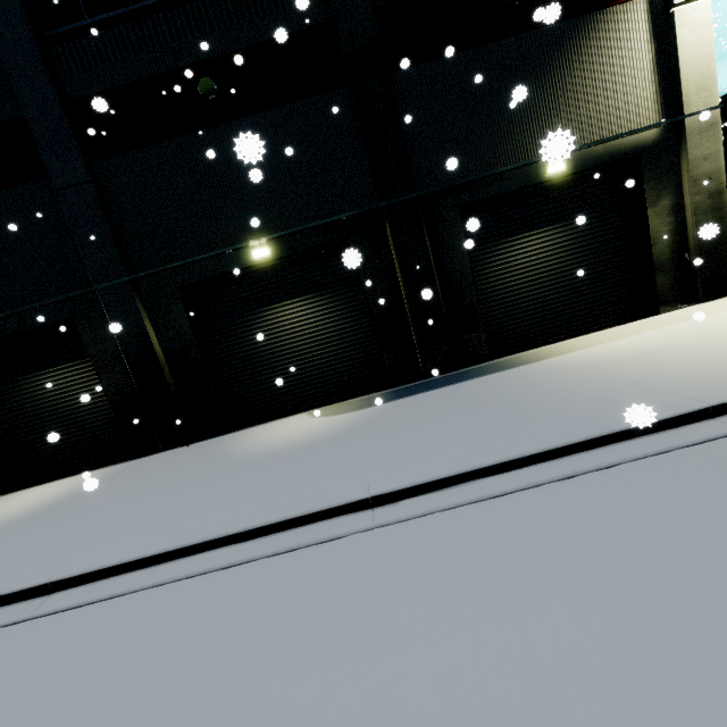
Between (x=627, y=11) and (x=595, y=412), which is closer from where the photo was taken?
(x=595, y=412)

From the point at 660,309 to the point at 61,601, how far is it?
14.7 metres

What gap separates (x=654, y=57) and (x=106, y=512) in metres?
16.7

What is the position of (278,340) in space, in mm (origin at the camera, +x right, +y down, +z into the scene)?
(-2490, -685, 10695)

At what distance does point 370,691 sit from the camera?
9.69 feet

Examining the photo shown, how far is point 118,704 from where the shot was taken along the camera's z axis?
3.46 metres

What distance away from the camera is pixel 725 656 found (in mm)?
2545

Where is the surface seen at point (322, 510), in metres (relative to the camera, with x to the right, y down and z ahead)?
(-0.61, 2.15, 5.31)

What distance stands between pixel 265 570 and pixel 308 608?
1.05m

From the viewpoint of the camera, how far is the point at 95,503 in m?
8.05

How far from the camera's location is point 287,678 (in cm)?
326

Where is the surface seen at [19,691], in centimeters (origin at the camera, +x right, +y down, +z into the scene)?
(-372, 355, 394)

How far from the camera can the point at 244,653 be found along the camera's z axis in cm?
362

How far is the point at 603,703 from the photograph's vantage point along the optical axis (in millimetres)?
2471

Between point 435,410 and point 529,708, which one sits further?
point 435,410

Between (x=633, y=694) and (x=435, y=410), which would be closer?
(x=633, y=694)

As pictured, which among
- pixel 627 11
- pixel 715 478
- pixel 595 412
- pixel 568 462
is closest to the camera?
pixel 715 478

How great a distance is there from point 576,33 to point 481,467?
36.4 ft

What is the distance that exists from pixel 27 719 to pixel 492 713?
176 inches

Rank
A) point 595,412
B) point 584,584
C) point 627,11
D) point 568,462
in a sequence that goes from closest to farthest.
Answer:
point 584,584 → point 568,462 → point 595,412 → point 627,11

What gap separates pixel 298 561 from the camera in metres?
4.73

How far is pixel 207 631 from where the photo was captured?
404cm

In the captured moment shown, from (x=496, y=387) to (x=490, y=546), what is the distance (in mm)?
4668
